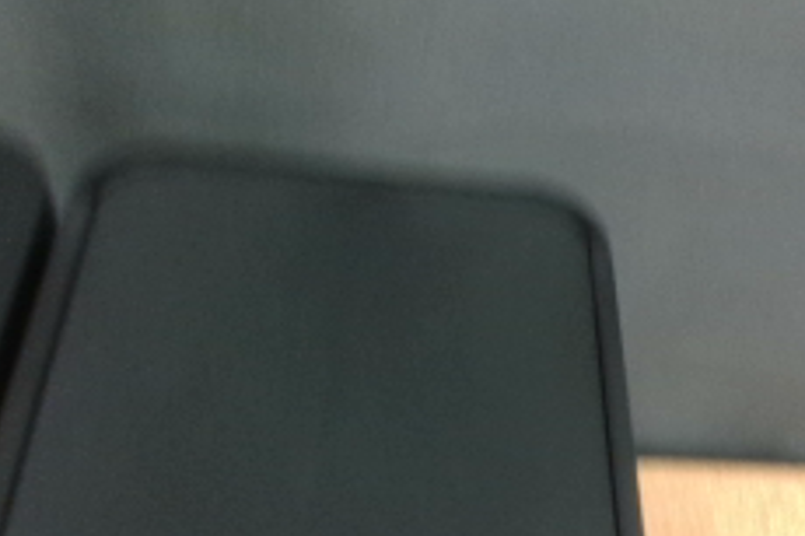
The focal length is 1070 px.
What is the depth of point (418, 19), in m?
0.382
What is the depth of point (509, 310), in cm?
23.1
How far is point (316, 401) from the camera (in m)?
0.209
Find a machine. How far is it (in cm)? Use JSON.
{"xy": [313, 450], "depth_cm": 20.3}
